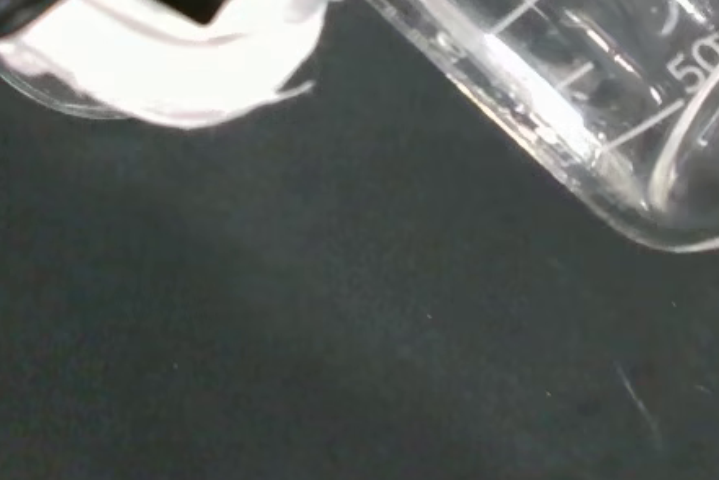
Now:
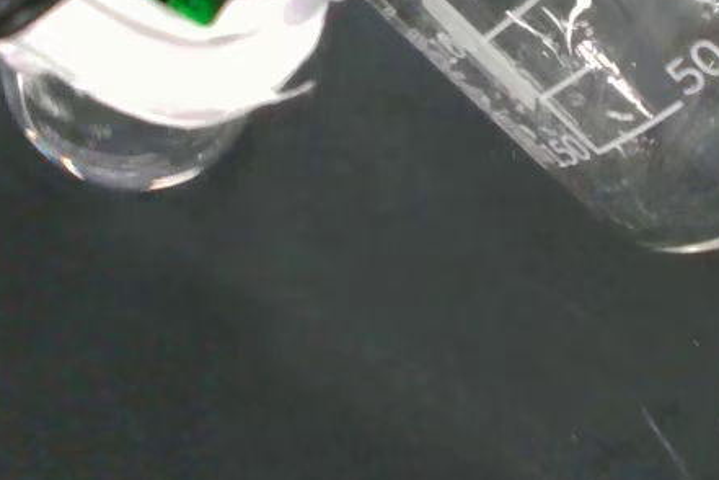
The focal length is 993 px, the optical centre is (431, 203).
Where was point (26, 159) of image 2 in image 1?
out of view
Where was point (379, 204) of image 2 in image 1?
[363, 151]
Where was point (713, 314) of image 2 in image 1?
[691, 277]
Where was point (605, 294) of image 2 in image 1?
[586, 253]
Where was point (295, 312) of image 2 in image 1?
[274, 257]
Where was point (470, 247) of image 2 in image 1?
[453, 199]
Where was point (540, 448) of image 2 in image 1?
[515, 403]
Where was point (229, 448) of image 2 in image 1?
[201, 391]
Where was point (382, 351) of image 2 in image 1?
[360, 300]
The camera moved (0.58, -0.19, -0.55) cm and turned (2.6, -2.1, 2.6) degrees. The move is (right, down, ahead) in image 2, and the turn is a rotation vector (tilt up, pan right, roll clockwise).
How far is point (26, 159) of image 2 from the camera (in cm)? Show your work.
Same point in image 1: out of view, so can't triangulate
Depth ≈ 25.8 cm
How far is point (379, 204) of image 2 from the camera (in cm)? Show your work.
Same point in image 1: (363, 151)
Lens distortion: small
Without the rotation = (363, 151) rotated by (-2.6, 2.1, -2.6) degrees = (398, 198)
Parallax in x = 398 - 379 = 19 px
Pixels from centre = 398 - 431 = -33 px
Depth = (focal length · move right - pixels from centre · move ahead) / parallax = (993 · 0.58 - (-33) · (-0.55)) / 19 = (575.94 - 18.15) / 19 = 557.79 / 19 = 29.4 cm
